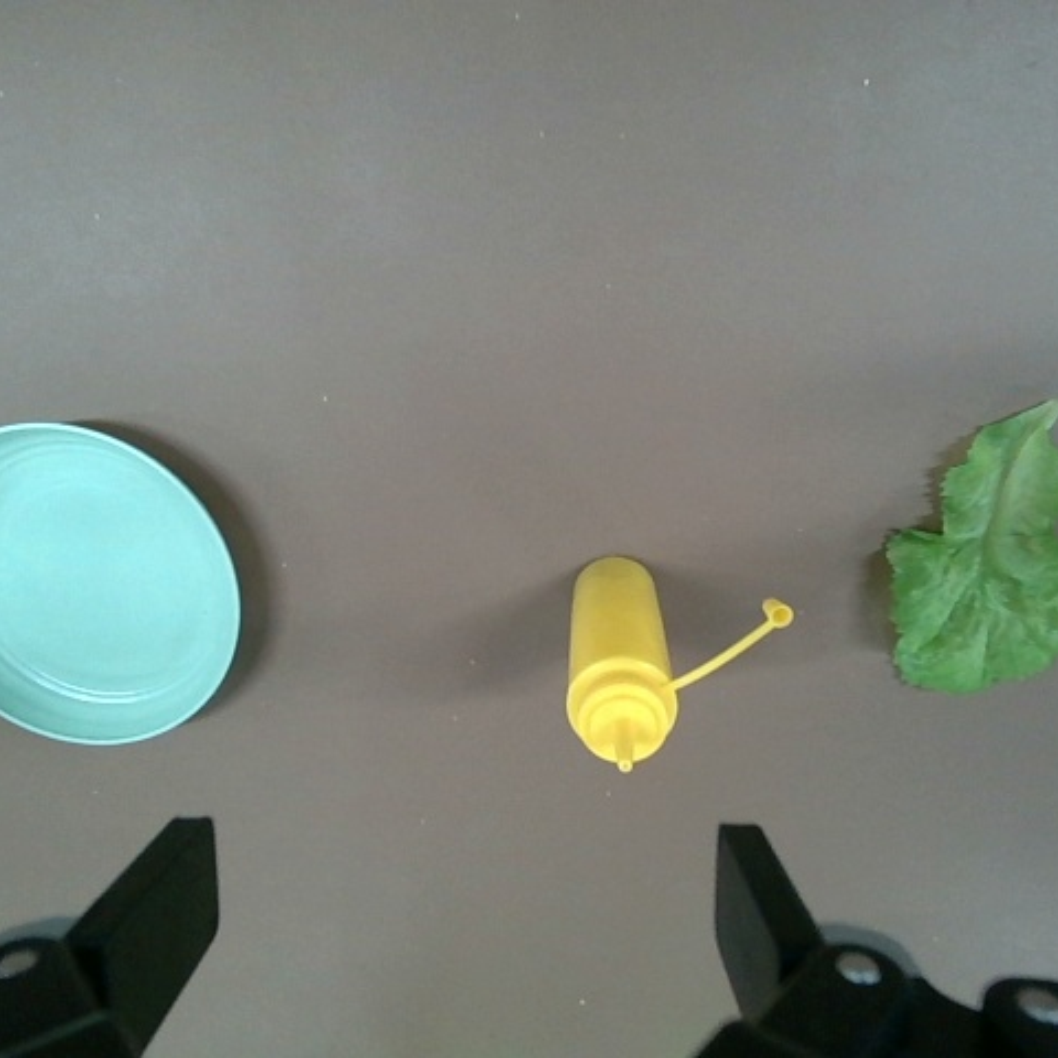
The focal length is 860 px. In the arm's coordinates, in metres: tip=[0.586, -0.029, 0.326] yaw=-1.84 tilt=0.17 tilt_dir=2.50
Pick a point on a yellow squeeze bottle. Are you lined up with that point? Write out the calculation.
Yellow squeeze bottle: at (618, 655)
Spot straight below the gripper: (540, 480)
Error right in the image ≈ 0.039 m
Error up in the image ≈ -0.050 m
Image right, in the arm's axes = (cos(yaw), sin(yaw)) = (cos(-1.84), sin(-1.84)) = (-0.266, -0.964)
Image up, in the arm's axes = (-sin(yaw), cos(yaw)) = (0.964, -0.266)
Move = error right · image right + error up · image up = 0.039 · (-0.266, -0.964) + (-0.050) · (0.964, -0.266) = (-0.059, -0.024) m
Goal = tip + move = (0.586, -0.029) + (-0.059, -0.024) = (0.527, -0.053) m
Distance to move = √((-0.059)² + (-0.024)²) = 0.064 m
Lined up (within 0.02 m)? 0.064 ≥ 0.02, so no
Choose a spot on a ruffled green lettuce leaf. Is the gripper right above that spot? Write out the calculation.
Ruffled green lettuce leaf: at (995, 563)
Spot straight below the gripper: (540, 480)
Error right in the image ≈ 0.251 m
Error up in the image ≈ -0.045 m
Image right, in the arm's axes = (cos(yaw), sin(yaw)) = (cos(-1.84), sin(-1.84)) = (-0.266, -0.964)
Image up, in the arm's axes = (-sin(yaw), cos(yaw)) = (0.964, -0.266)
Move = error right · image right + error up · image up = 0.251 · (-0.266, -0.964) + (-0.045) · (0.964, -0.266) = (-0.110, -0.230) m
Goal = tip + move = (0.586, -0.029) + (-0.110, -0.230) = (0.476, -0.259) m
Distance to move = √((-0.110)² + (-0.230)²) = 0.255 m
Lined up (within 0.02 m)? 0.255 ≥ 0.02, so no
